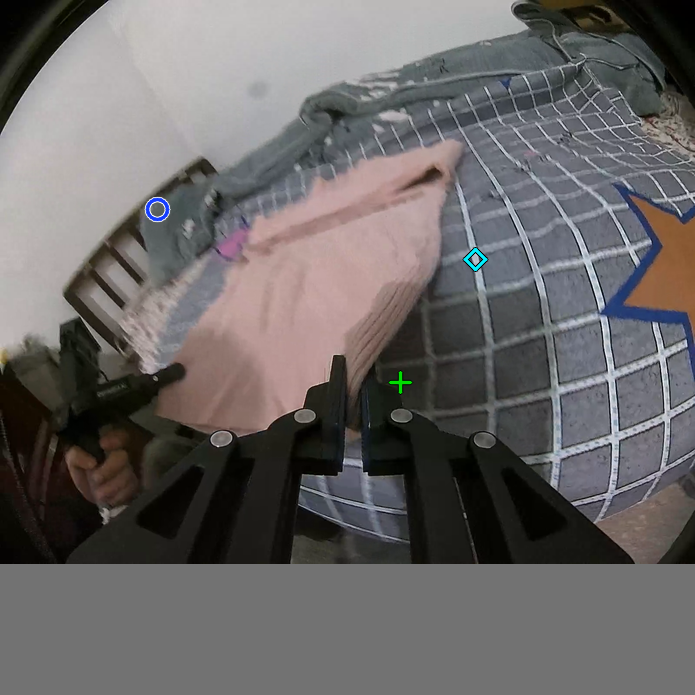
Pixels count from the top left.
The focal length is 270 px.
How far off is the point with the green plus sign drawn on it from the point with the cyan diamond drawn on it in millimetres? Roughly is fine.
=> 105mm
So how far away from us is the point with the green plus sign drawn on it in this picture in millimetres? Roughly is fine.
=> 173mm
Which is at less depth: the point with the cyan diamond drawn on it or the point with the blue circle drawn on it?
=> the point with the cyan diamond drawn on it
